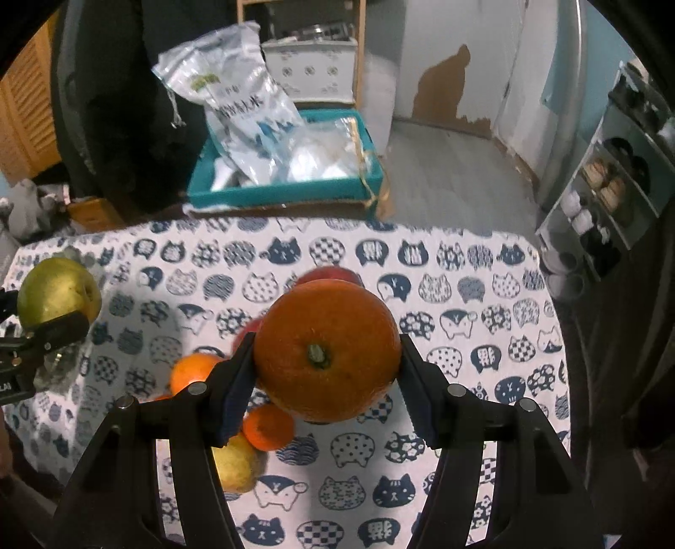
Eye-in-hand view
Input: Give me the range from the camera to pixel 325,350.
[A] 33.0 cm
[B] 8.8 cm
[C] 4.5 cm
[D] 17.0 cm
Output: B
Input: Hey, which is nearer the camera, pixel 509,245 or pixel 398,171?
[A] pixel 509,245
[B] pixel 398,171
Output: A
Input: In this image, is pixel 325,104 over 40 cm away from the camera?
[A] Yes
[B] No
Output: A
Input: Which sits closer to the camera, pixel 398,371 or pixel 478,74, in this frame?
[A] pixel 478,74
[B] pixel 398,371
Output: B
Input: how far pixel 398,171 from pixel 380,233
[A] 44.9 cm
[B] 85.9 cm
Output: B
